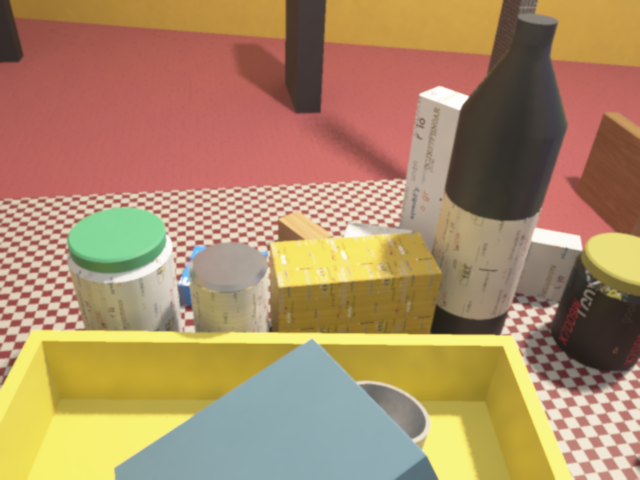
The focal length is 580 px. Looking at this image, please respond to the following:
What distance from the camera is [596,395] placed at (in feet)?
1.780

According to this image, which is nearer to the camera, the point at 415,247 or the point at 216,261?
the point at 216,261

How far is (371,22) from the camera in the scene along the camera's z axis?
3383 millimetres

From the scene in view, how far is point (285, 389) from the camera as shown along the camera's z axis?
0.379 metres

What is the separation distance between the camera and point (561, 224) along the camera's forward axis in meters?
1.947

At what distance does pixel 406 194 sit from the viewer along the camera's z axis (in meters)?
0.705

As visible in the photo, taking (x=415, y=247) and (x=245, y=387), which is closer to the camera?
(x=245, y=387)

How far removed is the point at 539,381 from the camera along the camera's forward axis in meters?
0.553

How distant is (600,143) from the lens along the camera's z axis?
1.967m

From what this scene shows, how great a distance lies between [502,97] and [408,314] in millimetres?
212

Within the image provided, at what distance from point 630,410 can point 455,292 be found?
19.0cm

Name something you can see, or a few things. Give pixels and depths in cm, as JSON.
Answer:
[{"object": "jar", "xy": [124, 272], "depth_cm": 46.4}, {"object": "can", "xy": [229, 289], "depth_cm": 45.7}]

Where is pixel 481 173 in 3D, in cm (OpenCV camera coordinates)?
(13.4, -5.5, 47.8)

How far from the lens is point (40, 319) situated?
0.590 m

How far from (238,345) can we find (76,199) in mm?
424

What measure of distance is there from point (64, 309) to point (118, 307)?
163 mm

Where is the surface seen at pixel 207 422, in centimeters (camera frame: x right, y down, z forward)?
(-7.5, 12.2, 38.5)
